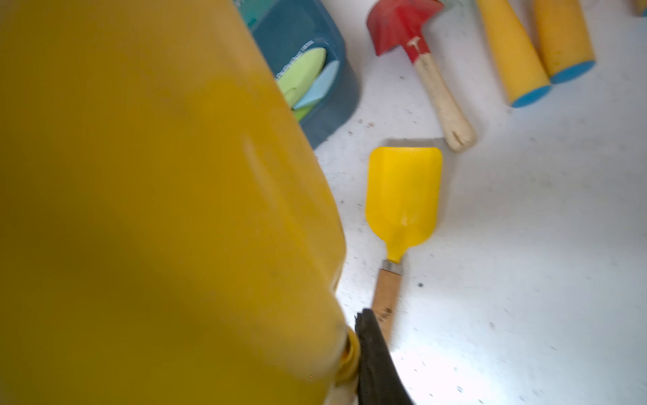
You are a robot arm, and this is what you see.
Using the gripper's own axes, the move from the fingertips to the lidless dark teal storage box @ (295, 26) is 45 mm to the left, 140 mm up and 279 mm forward.
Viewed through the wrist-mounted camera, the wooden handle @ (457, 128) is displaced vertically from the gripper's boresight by 51 mm up.
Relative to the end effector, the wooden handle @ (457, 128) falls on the right.
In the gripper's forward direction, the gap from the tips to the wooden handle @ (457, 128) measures 133 mm.
